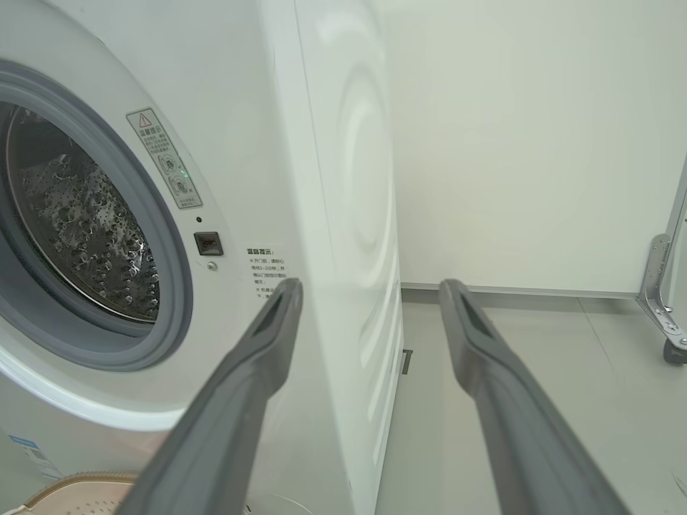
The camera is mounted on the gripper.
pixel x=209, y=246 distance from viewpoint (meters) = 0.31
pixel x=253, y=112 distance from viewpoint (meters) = 0.24
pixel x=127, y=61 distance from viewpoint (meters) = 0.25
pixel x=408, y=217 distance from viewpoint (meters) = 0.90
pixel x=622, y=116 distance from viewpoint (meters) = 0.69
